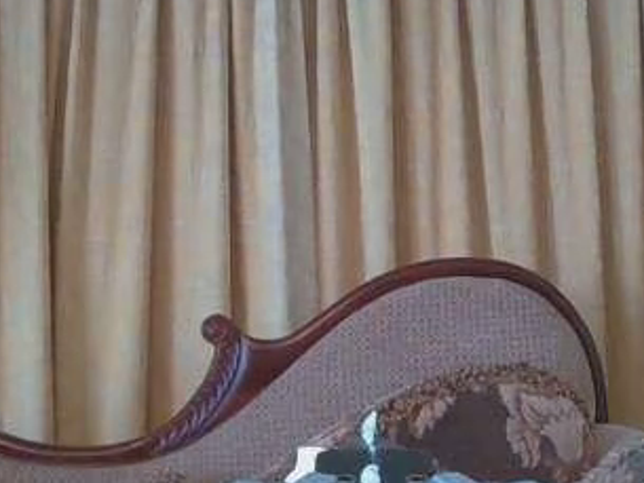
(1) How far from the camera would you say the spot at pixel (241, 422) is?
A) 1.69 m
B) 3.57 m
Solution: A
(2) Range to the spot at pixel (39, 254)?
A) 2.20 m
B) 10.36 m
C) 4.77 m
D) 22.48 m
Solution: A
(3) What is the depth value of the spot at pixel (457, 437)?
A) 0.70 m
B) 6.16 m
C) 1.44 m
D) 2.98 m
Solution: C
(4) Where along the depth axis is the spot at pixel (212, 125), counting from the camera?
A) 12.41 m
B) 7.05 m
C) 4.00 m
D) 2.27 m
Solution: D
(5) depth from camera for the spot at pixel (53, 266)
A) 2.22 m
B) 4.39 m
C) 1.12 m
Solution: A
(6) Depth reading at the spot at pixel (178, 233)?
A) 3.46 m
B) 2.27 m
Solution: B
